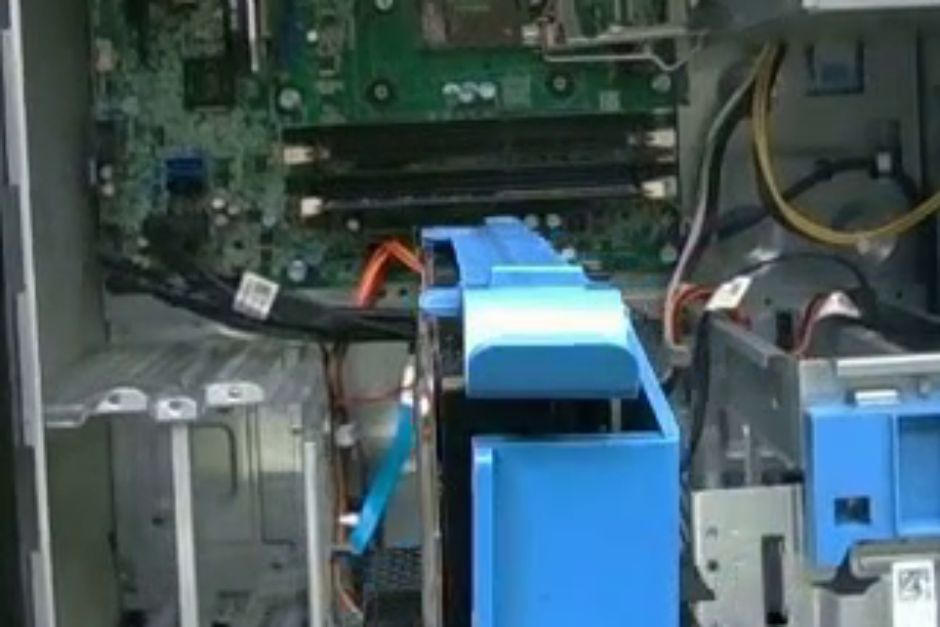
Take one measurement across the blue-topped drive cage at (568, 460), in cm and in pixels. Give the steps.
Real size ~ 2.3 cm
Edge pixels: (442, 473), (678, 450)
Size in pixels = sqrt((678 - 442)**2 + (473 - 450)**2) = 237 px
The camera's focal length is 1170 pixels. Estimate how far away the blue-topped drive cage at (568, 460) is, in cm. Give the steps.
Distance from the camera = focal length * real size / size in pixels = 1170 * 2.3 / 237 = 11.4 cm
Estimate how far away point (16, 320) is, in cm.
33.4
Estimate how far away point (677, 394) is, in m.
0.461
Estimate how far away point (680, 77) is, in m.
0.496
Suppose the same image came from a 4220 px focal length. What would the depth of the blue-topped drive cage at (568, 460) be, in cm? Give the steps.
Distance from the camera = focal length * real size / size in pixels = 4220 * 2.3 / 237 = 41.0 cm
